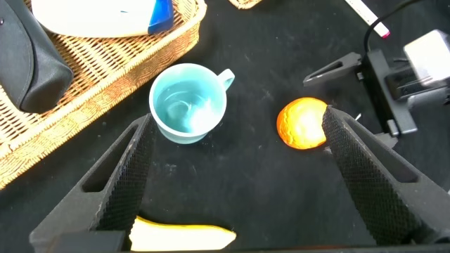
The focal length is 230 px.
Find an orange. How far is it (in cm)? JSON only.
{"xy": [299, 120], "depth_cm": 29.3}
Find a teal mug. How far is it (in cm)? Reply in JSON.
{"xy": [188, 91], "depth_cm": 29.8}
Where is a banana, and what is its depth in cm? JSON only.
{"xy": [153, 236], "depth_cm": 25.8}
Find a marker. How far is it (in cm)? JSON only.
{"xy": [368, 13], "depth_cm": 44.8}
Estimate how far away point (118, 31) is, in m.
0.303
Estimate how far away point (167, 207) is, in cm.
29.3
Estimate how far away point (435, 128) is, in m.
0.420
